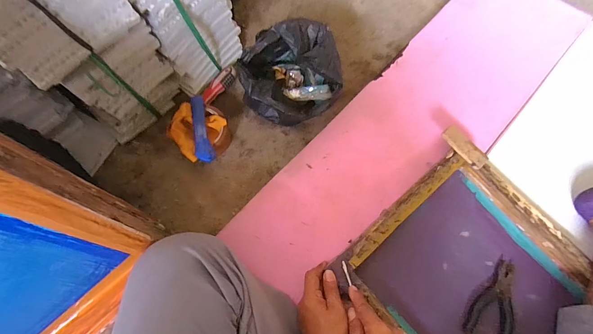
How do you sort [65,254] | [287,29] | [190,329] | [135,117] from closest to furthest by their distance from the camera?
[190,329] < [65,254] < [287,29] < [135,117]

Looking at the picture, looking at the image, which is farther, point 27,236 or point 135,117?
point 135,117

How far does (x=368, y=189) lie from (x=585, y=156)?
435mm

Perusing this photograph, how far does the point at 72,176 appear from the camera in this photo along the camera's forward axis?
14.37 inches

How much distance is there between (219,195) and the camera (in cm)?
56.2

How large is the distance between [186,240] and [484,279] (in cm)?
50.3

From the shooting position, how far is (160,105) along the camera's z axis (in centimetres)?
57.8

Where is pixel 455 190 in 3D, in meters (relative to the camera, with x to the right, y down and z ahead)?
(0.302, 0.044, 0.557)

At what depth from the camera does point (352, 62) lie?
64.2cm

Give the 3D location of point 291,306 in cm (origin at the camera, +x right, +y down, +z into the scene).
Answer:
(-0.8, 22.8, 47.7)

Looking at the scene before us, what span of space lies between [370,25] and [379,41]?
0.149 ft

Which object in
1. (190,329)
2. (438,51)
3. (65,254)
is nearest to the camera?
(190,329)

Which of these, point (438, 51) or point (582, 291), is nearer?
point (582, 291)

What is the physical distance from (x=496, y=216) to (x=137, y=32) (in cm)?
68.4

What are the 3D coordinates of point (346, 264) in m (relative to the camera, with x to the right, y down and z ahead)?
(0.083, 0.161, 0.485)

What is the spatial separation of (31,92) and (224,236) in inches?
14.75

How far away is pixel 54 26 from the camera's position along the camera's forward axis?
33.2 cm

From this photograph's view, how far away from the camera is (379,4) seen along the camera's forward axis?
2.228 feet

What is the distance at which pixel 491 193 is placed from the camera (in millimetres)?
544

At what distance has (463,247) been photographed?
0.534 meters

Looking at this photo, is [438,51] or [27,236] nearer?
[27,236]

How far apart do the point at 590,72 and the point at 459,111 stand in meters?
0.312

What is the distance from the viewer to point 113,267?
0.462 metres
